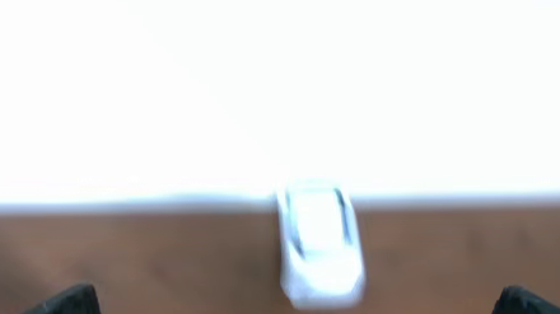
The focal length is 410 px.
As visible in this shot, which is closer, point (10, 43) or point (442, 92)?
point (10, 43)

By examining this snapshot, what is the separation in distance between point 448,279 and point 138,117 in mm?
447

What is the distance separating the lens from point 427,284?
1.757ft

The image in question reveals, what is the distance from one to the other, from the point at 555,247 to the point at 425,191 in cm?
21.5

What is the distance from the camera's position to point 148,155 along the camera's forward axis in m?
0.523

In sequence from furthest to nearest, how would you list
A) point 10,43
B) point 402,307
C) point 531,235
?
point 531,235
point 402,307
point 10,43

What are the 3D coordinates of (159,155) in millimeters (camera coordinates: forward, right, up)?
(524, -151, 1)

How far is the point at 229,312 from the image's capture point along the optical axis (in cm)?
48.1

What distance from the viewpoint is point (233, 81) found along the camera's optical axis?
464 mm

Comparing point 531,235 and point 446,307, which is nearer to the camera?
point 446,307

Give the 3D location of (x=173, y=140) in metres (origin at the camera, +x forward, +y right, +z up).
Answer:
(0.511, -0.130, 0.020)

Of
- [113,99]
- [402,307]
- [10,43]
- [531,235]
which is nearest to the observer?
[10,43]

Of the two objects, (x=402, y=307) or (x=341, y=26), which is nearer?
(x=341, y=26)

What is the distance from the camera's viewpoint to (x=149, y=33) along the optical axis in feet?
1.375

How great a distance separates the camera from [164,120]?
0.490m

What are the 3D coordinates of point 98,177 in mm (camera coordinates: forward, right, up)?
(540, -234, -26)

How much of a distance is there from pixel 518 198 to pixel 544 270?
12.4 centimetres

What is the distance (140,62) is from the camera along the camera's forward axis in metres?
0.439

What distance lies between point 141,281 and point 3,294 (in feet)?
0.493

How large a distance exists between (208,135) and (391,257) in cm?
29.6

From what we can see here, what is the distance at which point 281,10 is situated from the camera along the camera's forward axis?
1.361ft

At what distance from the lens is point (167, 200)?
57.8cm

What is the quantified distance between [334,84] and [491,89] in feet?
0.661
